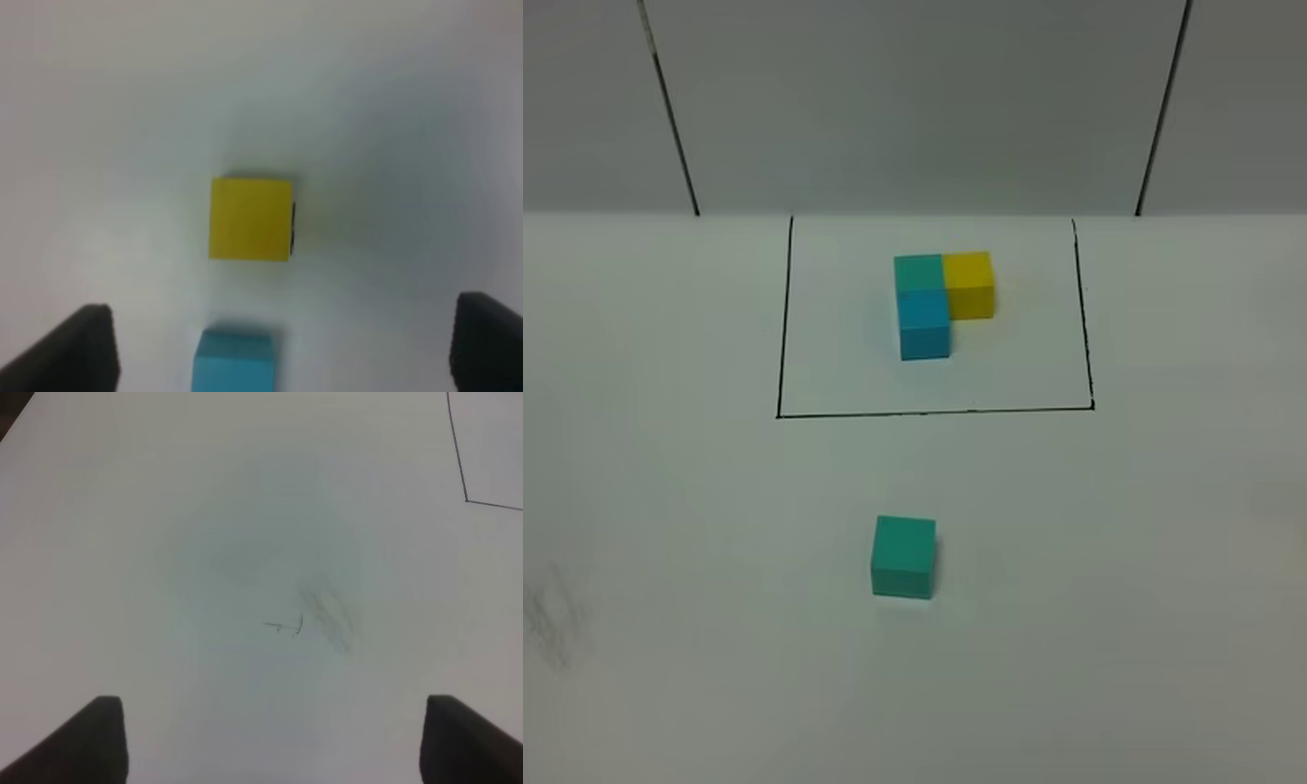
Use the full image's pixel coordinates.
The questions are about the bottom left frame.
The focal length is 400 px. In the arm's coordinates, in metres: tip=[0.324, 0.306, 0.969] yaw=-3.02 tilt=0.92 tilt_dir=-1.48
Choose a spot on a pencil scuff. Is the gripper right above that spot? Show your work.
Pencil scuff: at (323, 614)
Going straight down, the gripper lands at: (248, 782)
Gap right in the image: about 0.059 m
Gap up in the image: about 0.121 m
Image right, in the arm's axes = (cos(yaw), sin(yaw)) = (cos(-3.02), sin(-3.02)) = (-0.993, -0.121)
Image up, in the arm's axes = (-sin(yaw), cos(yaw)) = (0.121, -0.993)
Move = gap right * image right + gap up * image up = 0.059 * (-0.993, -0.121) + 0.121 * (0.121, -0.993) = (-0.044, -0.127) m
New position = tip + move = (0.324, 0.306) + (-0.044, -0.127) = (0.280, 0.179) m
Distance to move = sqrt((-0.044)^2 + (-0.127)^2) = 0.134 m
Lined up (within 0.02 m)? 0.134 >= 0.02, so no
